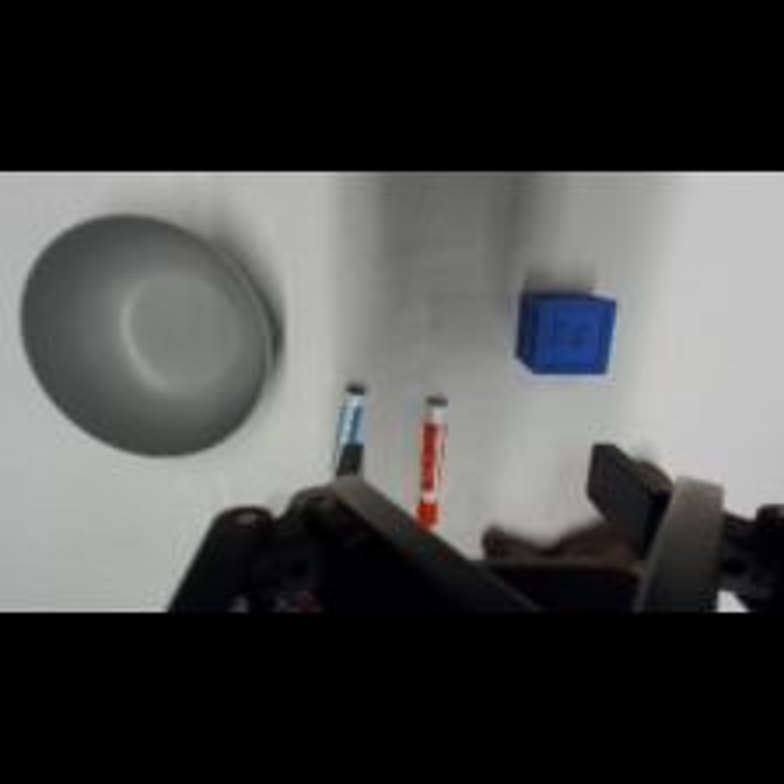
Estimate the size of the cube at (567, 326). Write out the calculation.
Physical size ≈ 5.6 cm
Edges: (567, 295), (567, 372)
Apparent size = 372 - 295 = 77 px
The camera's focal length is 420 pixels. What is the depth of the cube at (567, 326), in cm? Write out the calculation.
Depth = focal length · physical size / apparent size = 420 · 5.6 / 77 = 30.5 cm
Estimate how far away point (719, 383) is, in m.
0.36
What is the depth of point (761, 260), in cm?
33.7
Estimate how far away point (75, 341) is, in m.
0.34
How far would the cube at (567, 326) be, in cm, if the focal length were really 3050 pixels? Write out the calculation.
Depth = focal length · physical size / apparent size = 3050 · 5.6 / 77 = 221.8 cm
